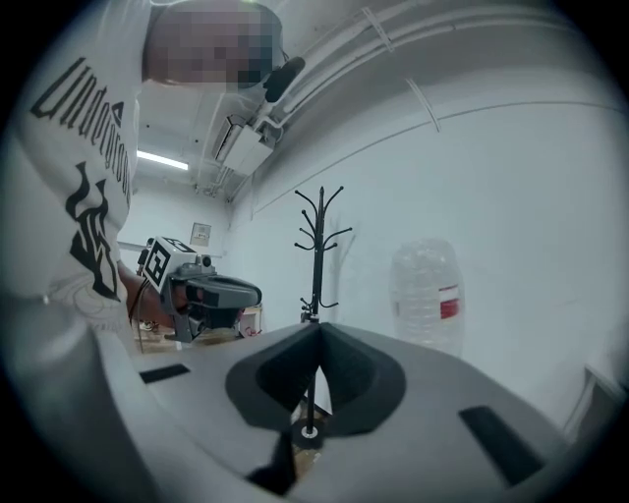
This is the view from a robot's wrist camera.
<question>What is the distance between the camera and the coat stand seen at [318, 258]? Give it in cm.</question>
<answer>83.4 centimeters</answer>
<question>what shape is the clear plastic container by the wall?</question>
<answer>It's roughly cylindrical with a rounded top.</answer>
<question>Which has the lower depth value, the point at [348, 290] or the point at [281, 187]?</question>
<answer>the point at [348, 290]</answer>
<question>Does the point at [208, 251] fall at a range of less than 200 centimeters from the camera? Yes or no?</question>
<answer>no</answer>
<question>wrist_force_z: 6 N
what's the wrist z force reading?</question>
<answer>6 N</answer>
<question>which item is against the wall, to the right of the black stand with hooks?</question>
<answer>a large clear plastic bottle</answer>
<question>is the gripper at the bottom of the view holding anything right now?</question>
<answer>No, nothing in its jaws</answer>
<question>the point at [430, 232] vs the point at [266, 270], which is further away</question>
<answer>the point at [266, 270]</answer>
